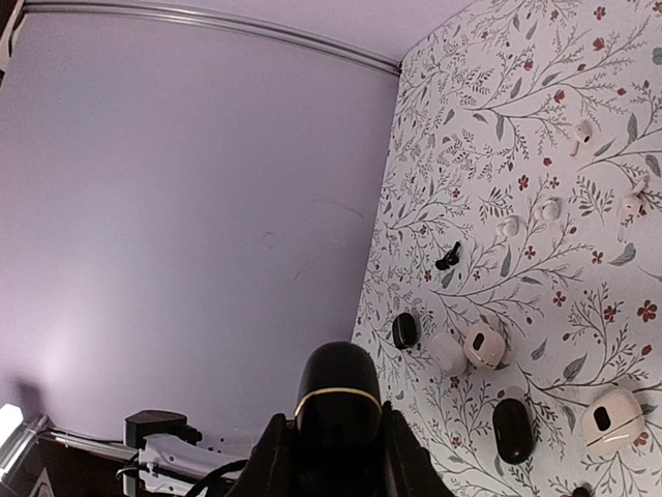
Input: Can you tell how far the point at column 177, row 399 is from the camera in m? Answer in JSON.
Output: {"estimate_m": 0.708}
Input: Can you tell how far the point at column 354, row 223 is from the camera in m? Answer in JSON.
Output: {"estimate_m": 0.787}
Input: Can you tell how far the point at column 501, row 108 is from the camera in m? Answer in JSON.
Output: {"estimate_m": 0.388}
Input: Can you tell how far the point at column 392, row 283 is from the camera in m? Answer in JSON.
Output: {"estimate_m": 0.607}
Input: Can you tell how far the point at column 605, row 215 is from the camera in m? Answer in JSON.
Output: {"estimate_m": 0.239}
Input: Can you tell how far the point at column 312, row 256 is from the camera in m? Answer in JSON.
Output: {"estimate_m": 0.768}
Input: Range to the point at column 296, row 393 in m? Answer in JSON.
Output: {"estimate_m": 0.786}
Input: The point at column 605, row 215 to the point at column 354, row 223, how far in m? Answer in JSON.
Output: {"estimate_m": 0.579}
